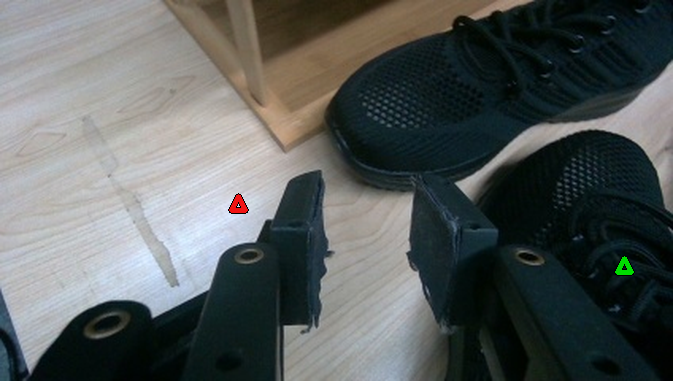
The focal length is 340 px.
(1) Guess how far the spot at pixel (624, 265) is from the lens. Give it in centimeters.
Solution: 13.9 cm
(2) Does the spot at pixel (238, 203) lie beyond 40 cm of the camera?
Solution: no
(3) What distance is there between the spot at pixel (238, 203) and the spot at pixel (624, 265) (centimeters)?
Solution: 20.2 cm
